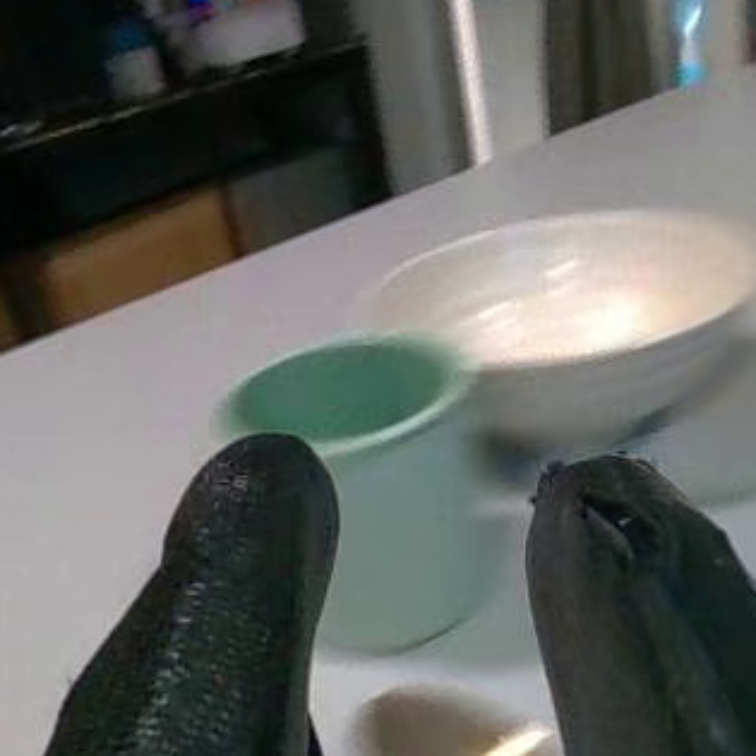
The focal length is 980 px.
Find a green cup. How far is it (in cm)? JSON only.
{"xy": [368, 466], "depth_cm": 28.3}
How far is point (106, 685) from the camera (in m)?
0.066
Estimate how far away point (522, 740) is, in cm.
27.4
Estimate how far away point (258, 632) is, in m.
0.068
